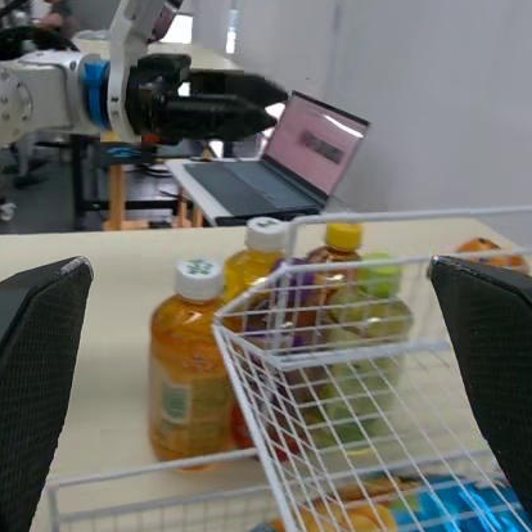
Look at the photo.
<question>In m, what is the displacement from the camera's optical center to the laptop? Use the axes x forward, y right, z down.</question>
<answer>(1.248, 0.223, -0.198)</answer>
